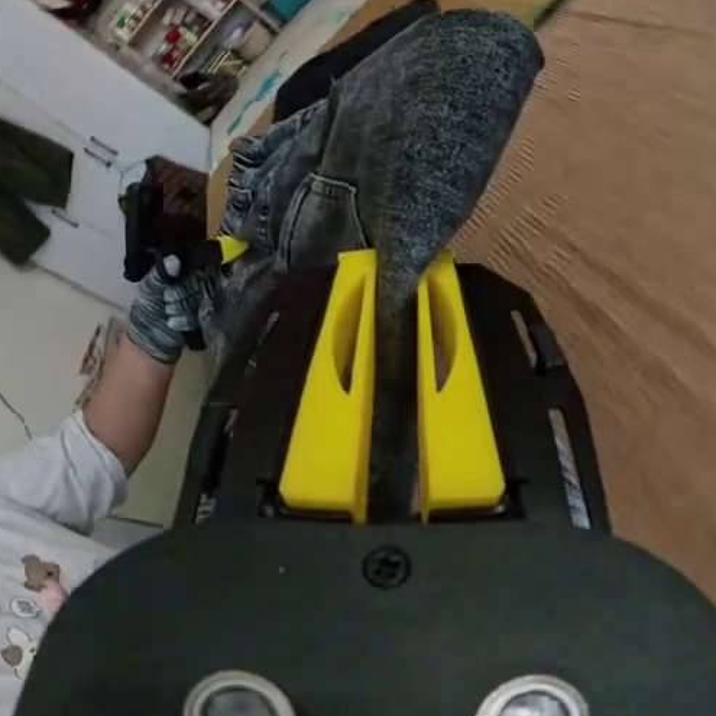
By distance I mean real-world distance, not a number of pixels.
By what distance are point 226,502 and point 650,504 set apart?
0.245 metres

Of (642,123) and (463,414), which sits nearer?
(463,414)

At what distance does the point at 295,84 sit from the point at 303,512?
27.59 inches

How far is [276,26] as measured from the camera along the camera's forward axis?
6.386 feet

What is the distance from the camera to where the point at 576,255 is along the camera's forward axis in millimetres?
285

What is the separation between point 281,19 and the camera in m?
1.922

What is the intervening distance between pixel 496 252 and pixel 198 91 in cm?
221.2

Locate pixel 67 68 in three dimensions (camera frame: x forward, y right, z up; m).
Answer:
(1.444, -1.573, 1.338)

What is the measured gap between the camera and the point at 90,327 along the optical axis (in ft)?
7.485

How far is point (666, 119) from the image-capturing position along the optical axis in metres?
0.244

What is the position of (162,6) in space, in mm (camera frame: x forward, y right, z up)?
(1736, -1312, 2045)

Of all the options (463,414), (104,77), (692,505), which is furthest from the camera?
(104,77)

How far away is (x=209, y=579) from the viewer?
5.3 centimetres

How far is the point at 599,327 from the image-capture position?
0.256 m

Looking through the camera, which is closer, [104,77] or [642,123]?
[642,123]

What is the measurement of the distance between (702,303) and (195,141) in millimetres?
2426

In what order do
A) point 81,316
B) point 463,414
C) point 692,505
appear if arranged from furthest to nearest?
point 81,316 > point 692,505 > point 463,414

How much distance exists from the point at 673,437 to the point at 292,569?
9.71 inches

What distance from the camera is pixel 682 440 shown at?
19.8 centimetres

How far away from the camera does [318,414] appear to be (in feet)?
0.254

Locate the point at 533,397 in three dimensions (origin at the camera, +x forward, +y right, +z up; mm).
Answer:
(75, 33, -9)

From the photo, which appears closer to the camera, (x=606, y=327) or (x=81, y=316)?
(x=606, y=327)

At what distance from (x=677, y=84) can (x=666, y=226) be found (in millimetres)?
158
